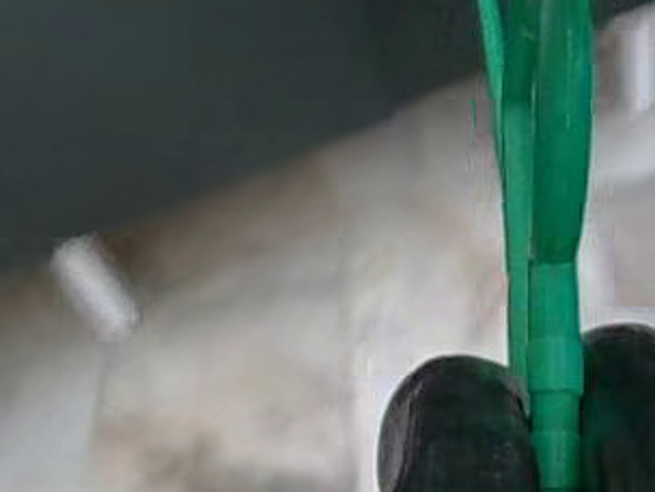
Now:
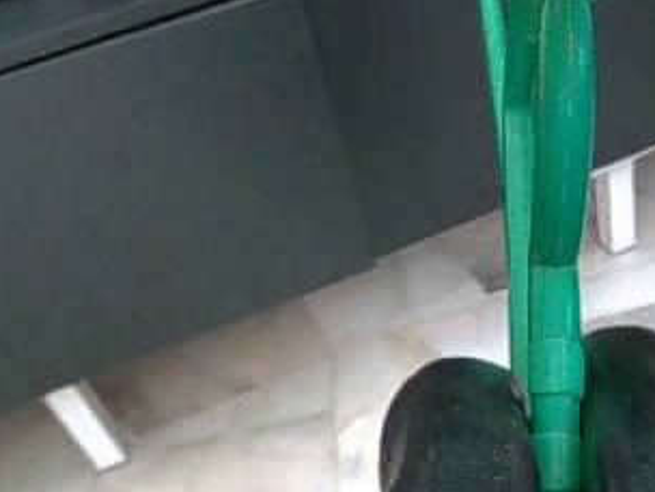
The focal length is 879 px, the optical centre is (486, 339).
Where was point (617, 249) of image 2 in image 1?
[638, 108]
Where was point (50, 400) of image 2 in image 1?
[60, 255]
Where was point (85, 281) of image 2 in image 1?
[88, 133]
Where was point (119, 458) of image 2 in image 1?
[133, 319]
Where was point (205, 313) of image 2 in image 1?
[214, 169]
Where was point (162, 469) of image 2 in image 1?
[176, 330]
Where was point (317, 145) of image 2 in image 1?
out of view
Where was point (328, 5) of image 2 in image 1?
out of view
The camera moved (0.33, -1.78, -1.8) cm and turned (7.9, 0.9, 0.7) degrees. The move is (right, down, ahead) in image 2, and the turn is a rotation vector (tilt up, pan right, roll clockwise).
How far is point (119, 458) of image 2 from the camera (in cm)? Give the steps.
Same point in image 1: (133, 319)
Lens distortion: small
Without the rotation = (133, 319) rotated by (-7.9, -0.9, -0.7) degrees = (115, 445)
Parallax in y = 445 - 458 = -13 px
Pixels from centre = 445 - 339 = 106 px
Depth = (focal length * move down - pixels from centre * move ahead) / parallax = (879 * (-1.78) - 106 * (-1.8)) / (-13) = (-1564.62 - (-190.8)) / (-13) = -1373.82 / (-13) = 105.7 cm
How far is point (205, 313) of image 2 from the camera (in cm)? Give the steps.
Same point in image 1: (214, 169)
Lens distortion: small
Without the rotation = (214, 169) rotated by (-7.9, -0.9, -0.7) degrees = (202, 295)
Parallax in y = 295 - 313 = -18 px
Pixels from centre = 295 - 339 = -44 px
Depth = (focal length * move down - pixels from centre * move ahead) / parallax = (879 * (-1.78) - (-44) * (-1.8)) / (-18) = (-1564.62 - 79.2) / (-18) = -1643.82 / (-18) = 91.3 cm
